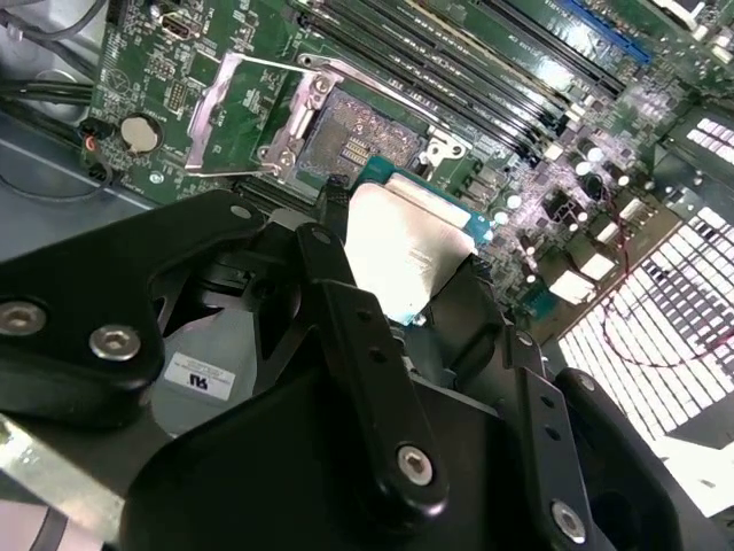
### What's the camera's distance to the point at (x=256, y=420)? Use centimetres. Just the number.
6.5

### What's the camera's distance to the point at (x=322, y=163)? Use centimetres. Just the number.
26.1

### What's the camera's distance to the point at (x=518, y=63)? Use centimetres. Just the number.
22.8

### What's the camera's distance to the point at (x=47, y=281)? Use centimetres. Just the number.
6.4

### What's the camera's distance to the point at (x=431, y=32)? Use centimetres. Just the number.
22.2

